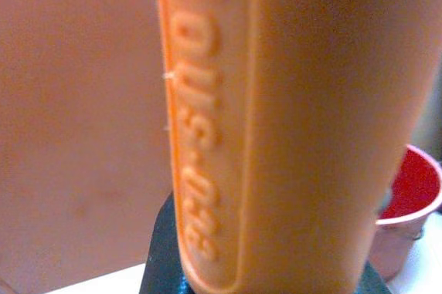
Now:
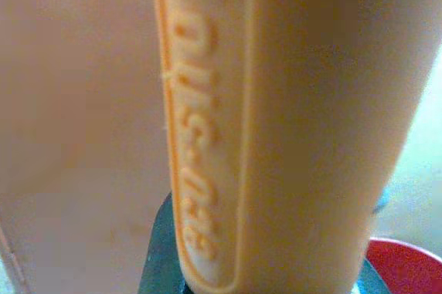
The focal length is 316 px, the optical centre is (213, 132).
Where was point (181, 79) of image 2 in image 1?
moved
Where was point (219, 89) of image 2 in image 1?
moved
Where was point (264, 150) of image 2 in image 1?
moved
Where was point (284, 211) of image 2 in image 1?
moved
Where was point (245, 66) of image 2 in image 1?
moved
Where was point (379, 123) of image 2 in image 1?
moved
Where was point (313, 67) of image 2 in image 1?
moved
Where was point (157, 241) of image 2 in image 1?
on the gripper
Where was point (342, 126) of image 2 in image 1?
moved
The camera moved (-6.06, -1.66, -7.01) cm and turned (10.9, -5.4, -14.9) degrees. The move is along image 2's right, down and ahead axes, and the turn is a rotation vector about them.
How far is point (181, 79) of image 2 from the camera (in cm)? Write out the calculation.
In image 1: it moved, so can't triangulate
Depth ≈ 5.5 cm
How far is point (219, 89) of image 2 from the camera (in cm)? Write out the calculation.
In image 1: it moved, so can't triangulate
Depth ≈ 5.2 cm
